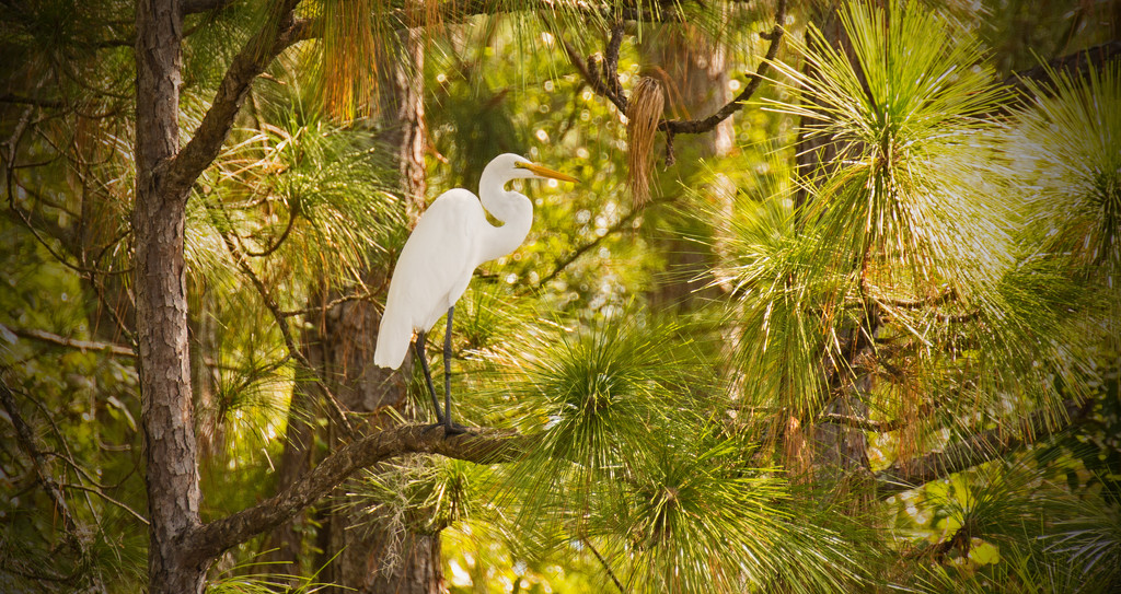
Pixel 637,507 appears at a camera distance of 227 centimetres.
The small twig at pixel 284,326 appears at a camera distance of 347 centimetres.
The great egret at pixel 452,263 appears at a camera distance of 276 centimetres.
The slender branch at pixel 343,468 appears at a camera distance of 271 centimetres.
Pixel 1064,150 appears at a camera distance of 224 centimetres.
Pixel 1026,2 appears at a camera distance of 472 centimetres.
